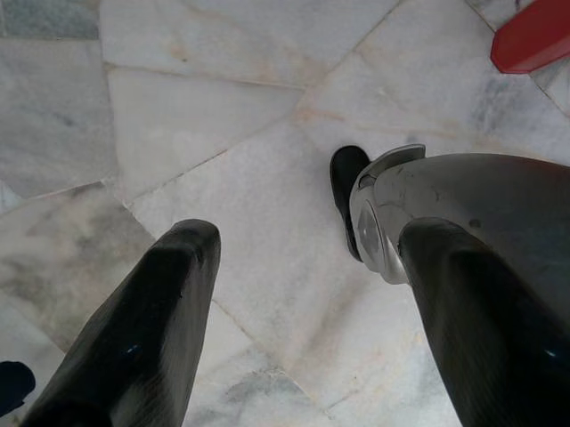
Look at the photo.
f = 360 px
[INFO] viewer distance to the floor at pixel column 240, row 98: 59.7 centimetres
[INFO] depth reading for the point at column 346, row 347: 64.8 centimetres
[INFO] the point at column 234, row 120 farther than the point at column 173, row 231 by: 51.5 centimetres
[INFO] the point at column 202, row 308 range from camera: 8.6 centimetres
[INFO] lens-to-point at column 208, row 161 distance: 61.5 centimetres
